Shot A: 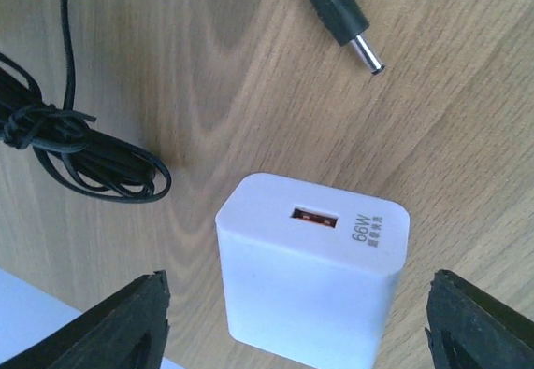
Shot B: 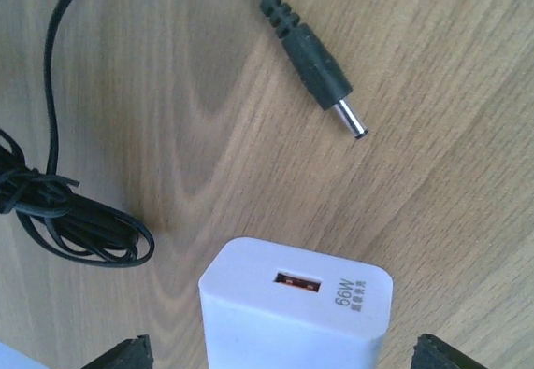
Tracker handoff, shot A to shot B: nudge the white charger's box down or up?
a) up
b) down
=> b) down
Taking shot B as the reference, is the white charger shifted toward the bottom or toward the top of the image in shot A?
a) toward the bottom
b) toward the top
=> b) toward the top
